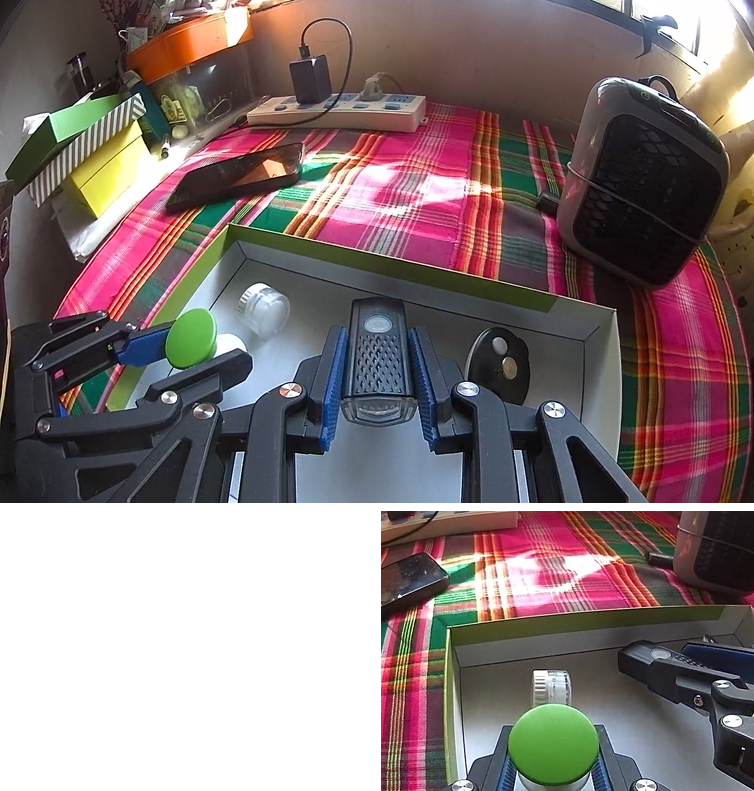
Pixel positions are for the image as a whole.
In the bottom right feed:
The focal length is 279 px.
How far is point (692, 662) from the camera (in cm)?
14.2
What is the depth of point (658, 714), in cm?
16.1
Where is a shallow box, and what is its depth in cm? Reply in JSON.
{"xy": [579, 619], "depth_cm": 16.6}
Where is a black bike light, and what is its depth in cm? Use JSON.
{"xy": [646, 659], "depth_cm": 15.2}
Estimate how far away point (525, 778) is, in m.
0.095
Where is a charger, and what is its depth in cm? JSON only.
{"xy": [425, 524], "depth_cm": 28.6}
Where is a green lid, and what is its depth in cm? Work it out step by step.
Location: (553, 746)
Edge pixels: (517, 720), (589, 770)
Apparent span = √((589 − 517)² + (770 − 720)²) = 88 px
Real span ≈ 3.3 cm
Distance from the camera = focal length × real span ÷ apparent span = 279 × 3.3 ÷ 88 = 10.5 cm
